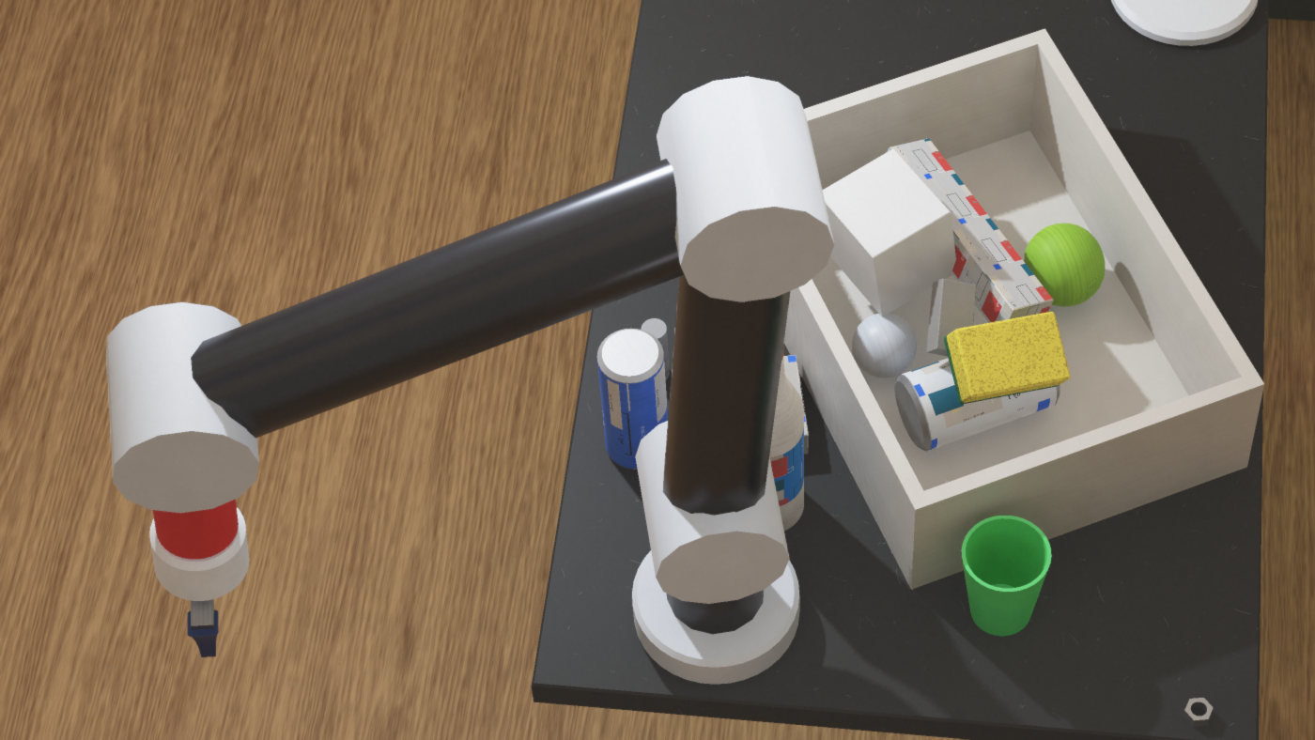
[request] Depth estimate for the box located at (x=889, y=232), please.
[a] 4.16 m
[b] 2.58 m
[reply] [b] 2.58 m
[request] Depth estimate for the nut located at (x=1200, y=705), please.
[a] 2.48 m
[b] 6.09 m
[c] 3.89 m
[reply] [a] 2.48 m
[request] Depth estimate for the cup located at (x=1004, y=572), please.
[a] 5.41 m
[b] 2.54 m
[reply] [b] 2.54 m
[request] Depth estimate for the sponge located at (x=1007, y=357), please.
[a] 1.29 m
[b] 2.55 m
[reply] [b] 2.55 m
